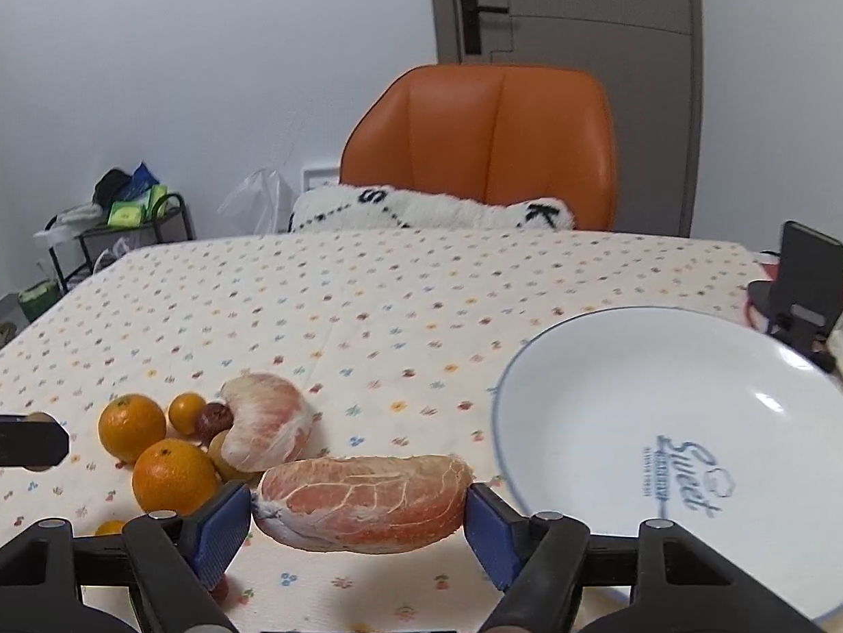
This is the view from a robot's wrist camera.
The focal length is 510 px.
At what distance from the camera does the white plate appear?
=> 24.1 centimeters
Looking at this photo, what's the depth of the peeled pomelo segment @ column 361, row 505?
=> 12.7 centimeters
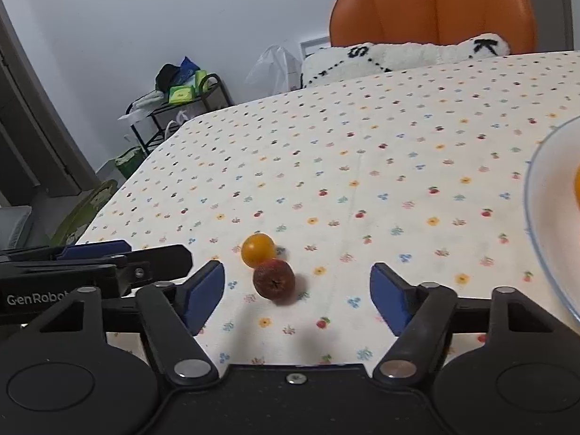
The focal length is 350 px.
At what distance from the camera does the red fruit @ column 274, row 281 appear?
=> 20.0 centimeters
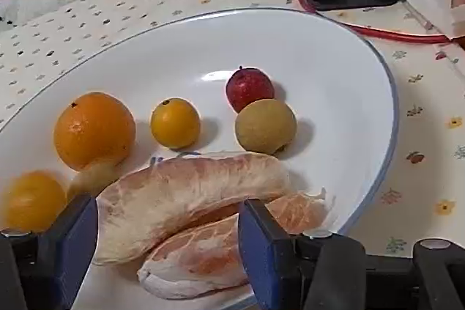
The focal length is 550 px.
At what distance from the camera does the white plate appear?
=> 23.7 centimeters
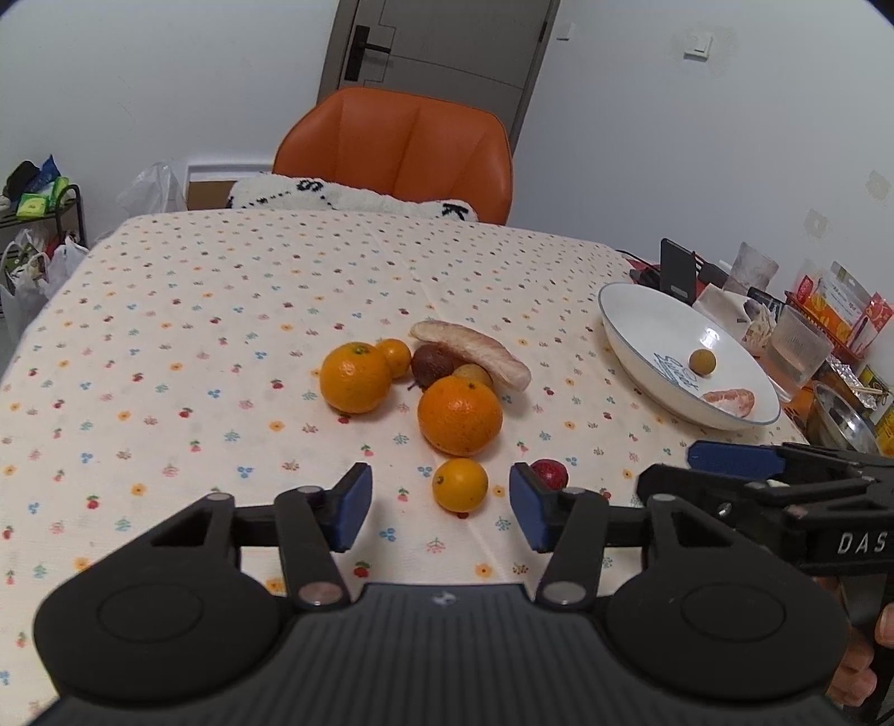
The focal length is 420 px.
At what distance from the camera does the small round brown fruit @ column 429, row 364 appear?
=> 24.3 centimeters
